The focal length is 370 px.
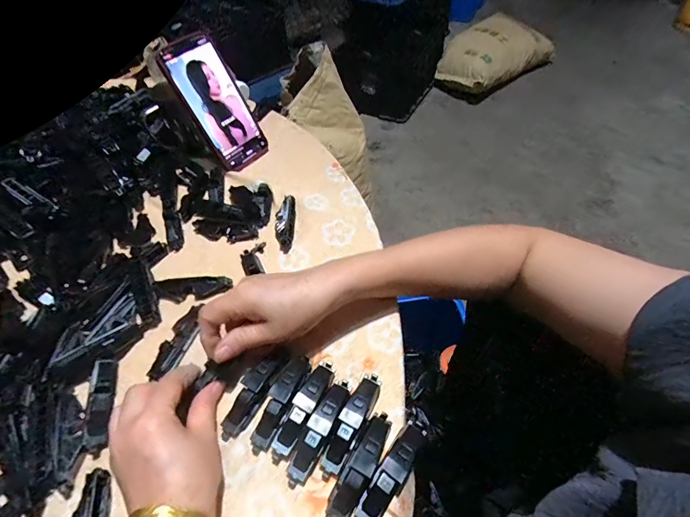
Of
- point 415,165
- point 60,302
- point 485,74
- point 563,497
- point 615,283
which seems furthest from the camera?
point 415,165

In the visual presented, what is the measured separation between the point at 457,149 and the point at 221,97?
1325mm

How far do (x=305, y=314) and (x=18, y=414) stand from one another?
246mm

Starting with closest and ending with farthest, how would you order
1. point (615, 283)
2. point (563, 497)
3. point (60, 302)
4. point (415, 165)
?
point (563, 497), point (615, 283), point (60, 302), point (415, 165)

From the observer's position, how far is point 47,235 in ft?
1.41

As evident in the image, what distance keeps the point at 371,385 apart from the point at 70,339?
28.1cm

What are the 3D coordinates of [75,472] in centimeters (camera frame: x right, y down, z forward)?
(-20.6, 16.4, 28.1)

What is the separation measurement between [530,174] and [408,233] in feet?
1.81

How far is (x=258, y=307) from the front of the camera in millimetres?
289

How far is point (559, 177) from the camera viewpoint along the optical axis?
4.646 ft

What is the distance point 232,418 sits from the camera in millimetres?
298

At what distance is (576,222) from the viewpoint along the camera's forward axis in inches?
54.17

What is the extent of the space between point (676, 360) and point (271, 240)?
0.35m

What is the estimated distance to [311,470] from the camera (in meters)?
0.28

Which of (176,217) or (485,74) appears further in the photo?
(485,74)

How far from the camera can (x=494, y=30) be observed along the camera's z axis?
1345 mm

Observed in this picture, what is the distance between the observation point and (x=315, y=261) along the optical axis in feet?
1.31

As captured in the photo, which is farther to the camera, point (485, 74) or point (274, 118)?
point (485, 74)

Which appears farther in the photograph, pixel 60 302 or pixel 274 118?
pixel 274 118

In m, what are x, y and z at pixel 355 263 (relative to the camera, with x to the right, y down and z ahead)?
(0.010, 0.004, 0.321)

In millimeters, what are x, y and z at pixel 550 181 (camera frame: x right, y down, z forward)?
(803, -301, 1437)

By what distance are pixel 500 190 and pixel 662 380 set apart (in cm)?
138.7

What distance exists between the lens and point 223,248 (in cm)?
42.0
